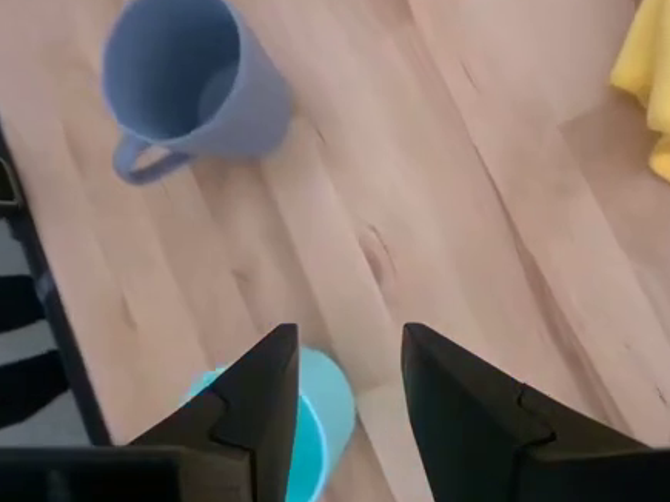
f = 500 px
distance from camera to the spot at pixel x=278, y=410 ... 7 cm.
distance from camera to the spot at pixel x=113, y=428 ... 37 cm.
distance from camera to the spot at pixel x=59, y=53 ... 40 cm.
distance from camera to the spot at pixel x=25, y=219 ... 40 cm.
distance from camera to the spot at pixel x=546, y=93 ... 31 cm.
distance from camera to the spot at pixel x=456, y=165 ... 32 cm.
